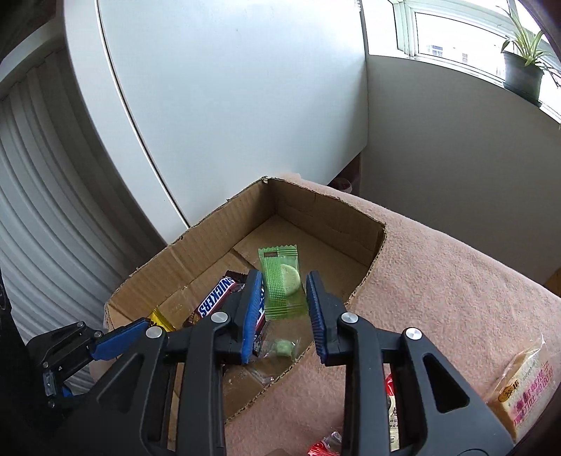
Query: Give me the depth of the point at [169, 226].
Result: 249 millimetres.
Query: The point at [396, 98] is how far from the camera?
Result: 491 millimetres.
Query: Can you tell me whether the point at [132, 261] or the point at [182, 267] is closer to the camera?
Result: The point at [182, 267].
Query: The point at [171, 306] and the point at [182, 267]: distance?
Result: 50 millimetres.
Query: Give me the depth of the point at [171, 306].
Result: 215 millimetres.
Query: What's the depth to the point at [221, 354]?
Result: 65 millimetres.
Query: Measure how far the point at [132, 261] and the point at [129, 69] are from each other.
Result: 339 millimetres.
